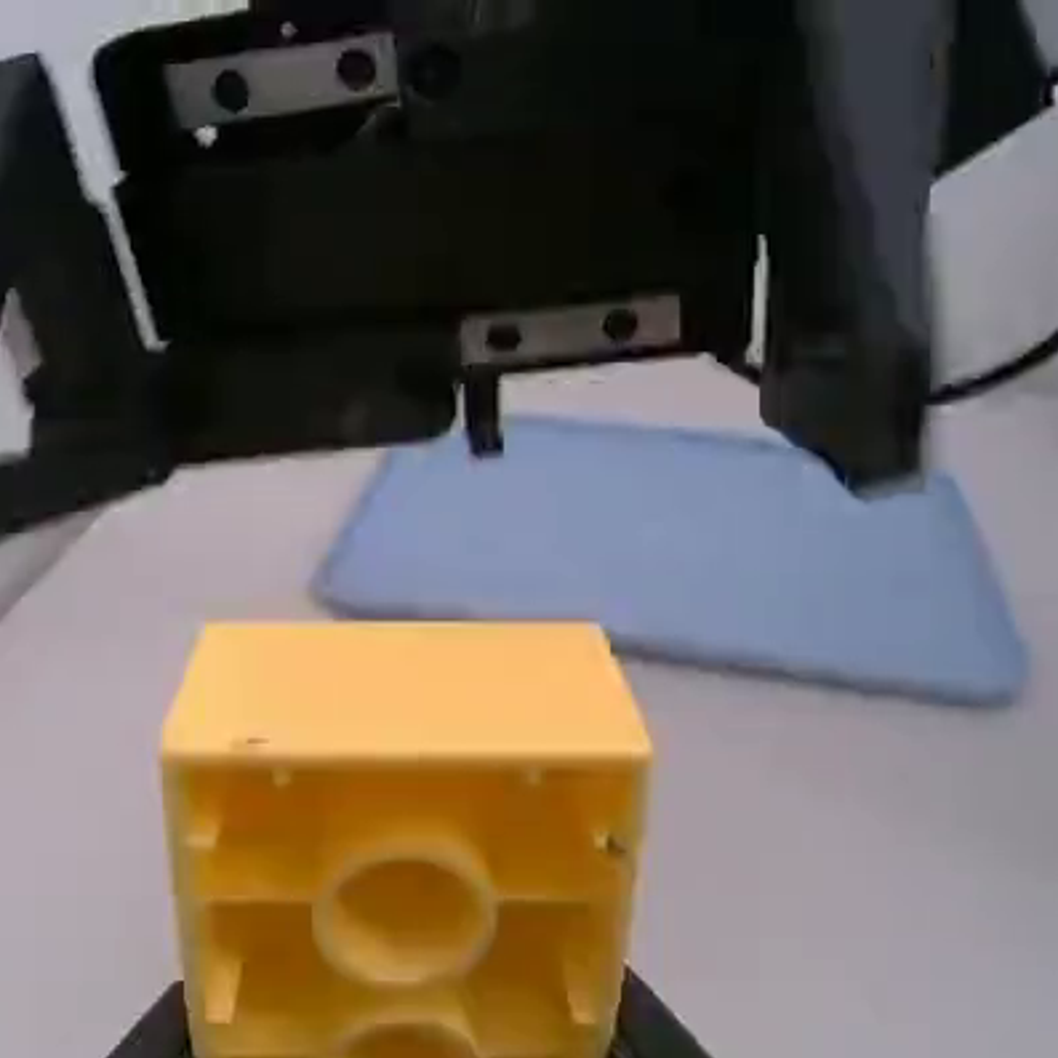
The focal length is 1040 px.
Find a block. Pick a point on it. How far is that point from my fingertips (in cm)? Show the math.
Where the fingertips would meet: pixel (404, 1027), depth ≈ 9.5 cm
Block: pixel (409, 806), depth ≈ 7.4 cm
Forward = object depth − fingertip depth = 7.4 − 9.5 = -2.1 cm
Right of the fingertips ≈ 0.0 cm
Down from the fingertips ≈ -2.3 cm
Total distance = √(forward² + right² + down²) = √((-2.1)² + 0.0² + (-2.3)²) = 3.1 cm
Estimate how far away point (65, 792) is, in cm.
47.4
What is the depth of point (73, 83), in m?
0.613
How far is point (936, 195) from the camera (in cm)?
75.8
